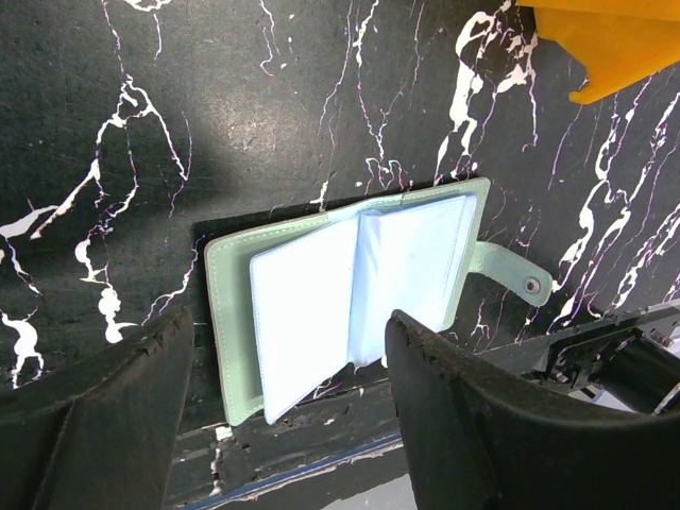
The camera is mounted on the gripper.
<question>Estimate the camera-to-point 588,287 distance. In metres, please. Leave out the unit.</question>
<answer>0.386</answer>
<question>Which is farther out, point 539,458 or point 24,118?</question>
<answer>point 24,118</answer>
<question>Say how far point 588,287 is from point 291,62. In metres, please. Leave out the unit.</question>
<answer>0.319</answer>
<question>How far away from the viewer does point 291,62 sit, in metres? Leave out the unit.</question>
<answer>0.172</answer>
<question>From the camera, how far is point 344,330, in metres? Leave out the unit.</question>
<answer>0.249</answer>
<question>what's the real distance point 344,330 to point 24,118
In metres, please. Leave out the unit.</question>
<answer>0.174</answer>
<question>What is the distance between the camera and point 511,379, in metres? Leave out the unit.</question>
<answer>0.092</answer>
